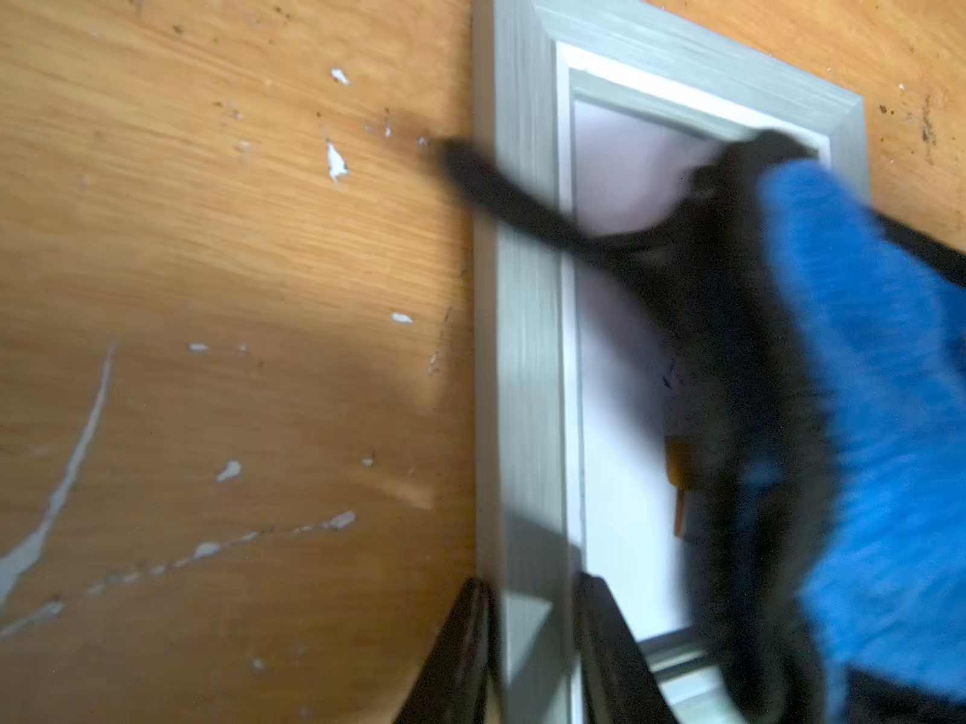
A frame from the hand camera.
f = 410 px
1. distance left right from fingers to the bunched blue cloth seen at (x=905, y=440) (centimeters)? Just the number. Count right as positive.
+8.8
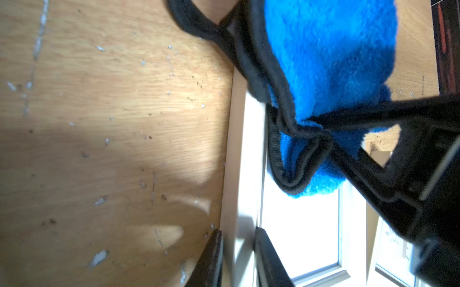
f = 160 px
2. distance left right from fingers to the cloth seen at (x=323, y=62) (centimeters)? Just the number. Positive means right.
+4.9
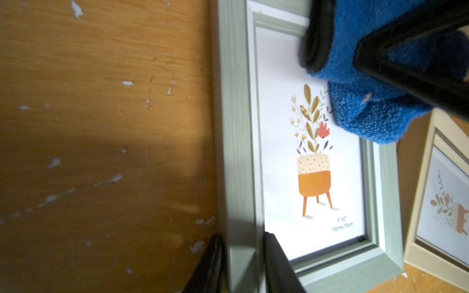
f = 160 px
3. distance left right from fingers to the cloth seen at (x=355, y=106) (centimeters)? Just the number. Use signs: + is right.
+8.1
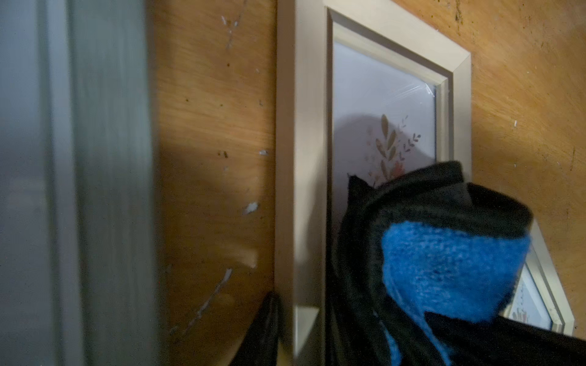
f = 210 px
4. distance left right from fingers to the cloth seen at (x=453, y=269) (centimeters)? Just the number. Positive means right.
+6.0
